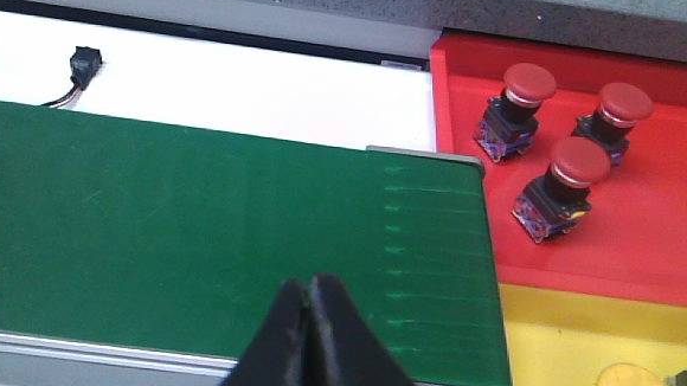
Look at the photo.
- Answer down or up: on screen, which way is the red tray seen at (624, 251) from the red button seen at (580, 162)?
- Down.
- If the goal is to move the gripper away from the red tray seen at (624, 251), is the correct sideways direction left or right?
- Left.
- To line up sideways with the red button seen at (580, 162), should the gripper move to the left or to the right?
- Right.
